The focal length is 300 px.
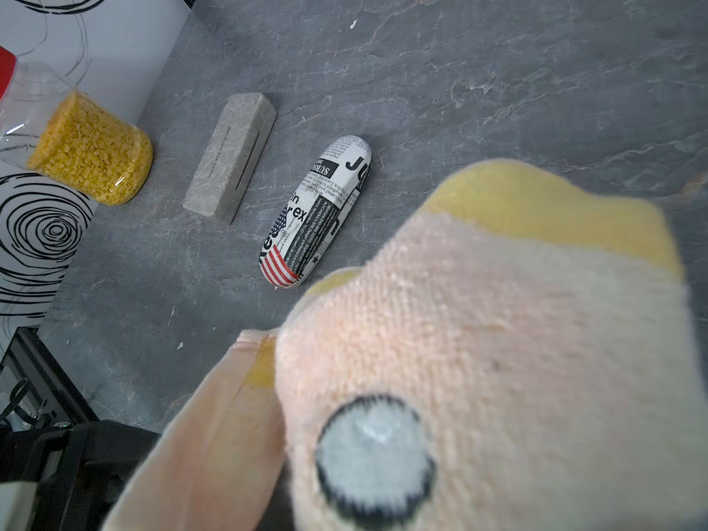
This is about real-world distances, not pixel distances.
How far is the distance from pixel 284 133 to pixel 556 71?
0.285 m

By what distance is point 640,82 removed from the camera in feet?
0.777

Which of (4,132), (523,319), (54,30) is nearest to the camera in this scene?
(523,319)

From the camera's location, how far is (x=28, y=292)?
0.526m

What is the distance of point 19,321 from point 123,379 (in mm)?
363

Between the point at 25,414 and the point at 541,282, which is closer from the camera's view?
the point at 541,282

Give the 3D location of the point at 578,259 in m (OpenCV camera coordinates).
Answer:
(0.046, -0.001, 0.065)

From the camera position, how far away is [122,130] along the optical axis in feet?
1.469

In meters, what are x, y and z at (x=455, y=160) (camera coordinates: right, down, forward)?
(0.092, -0.089, 0.277)

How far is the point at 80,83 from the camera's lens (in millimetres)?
519

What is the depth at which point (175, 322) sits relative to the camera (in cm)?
36.7

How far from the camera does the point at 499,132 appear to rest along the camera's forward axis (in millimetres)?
268

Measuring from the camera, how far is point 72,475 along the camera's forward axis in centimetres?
14.6

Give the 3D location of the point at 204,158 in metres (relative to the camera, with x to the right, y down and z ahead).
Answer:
(-0.196, -0.131, 0.375)

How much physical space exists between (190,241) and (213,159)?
11.0 cm

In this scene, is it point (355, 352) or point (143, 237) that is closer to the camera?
point (355, 352)

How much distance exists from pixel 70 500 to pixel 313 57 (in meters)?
0.457

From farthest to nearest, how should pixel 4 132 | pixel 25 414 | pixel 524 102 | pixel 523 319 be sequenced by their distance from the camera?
pixel 25 414 > pixel 4 132 > pixel 524 102 > pixel 523 319

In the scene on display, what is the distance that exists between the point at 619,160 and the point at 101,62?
2.622 ft

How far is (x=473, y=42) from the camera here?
11.92 inches

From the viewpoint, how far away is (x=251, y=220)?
361mm

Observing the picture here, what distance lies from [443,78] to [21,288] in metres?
0.775

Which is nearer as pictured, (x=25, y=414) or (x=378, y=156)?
(x=378, y=156)
